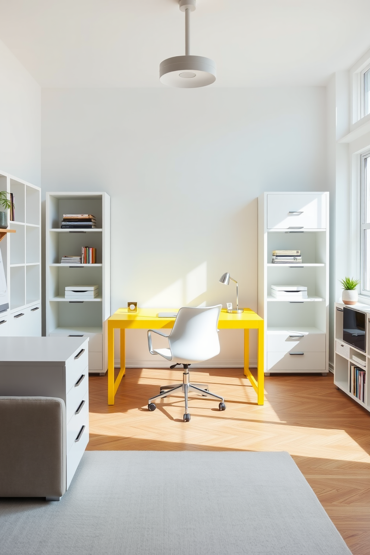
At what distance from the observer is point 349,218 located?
4.57m

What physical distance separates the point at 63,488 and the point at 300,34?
3.96 metres

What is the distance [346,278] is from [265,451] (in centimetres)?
182

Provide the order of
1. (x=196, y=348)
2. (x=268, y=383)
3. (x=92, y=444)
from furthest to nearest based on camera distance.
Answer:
(x=268, y=383)
(x=196, y=348)
(x=92, y=444)

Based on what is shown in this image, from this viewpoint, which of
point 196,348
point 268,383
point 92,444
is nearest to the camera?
point 92,444

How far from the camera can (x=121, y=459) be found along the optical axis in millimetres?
2680

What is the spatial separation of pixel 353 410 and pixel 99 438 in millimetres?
2129

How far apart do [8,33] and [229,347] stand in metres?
3.87

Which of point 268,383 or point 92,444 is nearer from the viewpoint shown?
point 92,444

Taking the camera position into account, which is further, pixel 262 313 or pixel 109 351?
pixel 262 313

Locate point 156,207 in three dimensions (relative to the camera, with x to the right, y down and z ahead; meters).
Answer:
(-0.34, -0.83, 4.88)

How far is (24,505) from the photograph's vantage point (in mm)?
2154

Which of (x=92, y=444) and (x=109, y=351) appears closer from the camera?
(x=92, y=444)

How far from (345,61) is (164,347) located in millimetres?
3652

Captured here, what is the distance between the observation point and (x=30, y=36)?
12.2 ft

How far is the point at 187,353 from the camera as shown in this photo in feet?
11.2

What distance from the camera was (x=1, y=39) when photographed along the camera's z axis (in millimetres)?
3795

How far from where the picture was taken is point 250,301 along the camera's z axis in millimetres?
4930

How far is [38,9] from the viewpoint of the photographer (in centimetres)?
330

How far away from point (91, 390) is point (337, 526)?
267cm

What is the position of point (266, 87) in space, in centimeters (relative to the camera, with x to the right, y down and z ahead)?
(96, -222, 487)

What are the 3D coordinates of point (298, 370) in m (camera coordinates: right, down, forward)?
(1.26, 1.03, 4.58)

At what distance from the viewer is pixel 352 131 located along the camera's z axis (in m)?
4.20
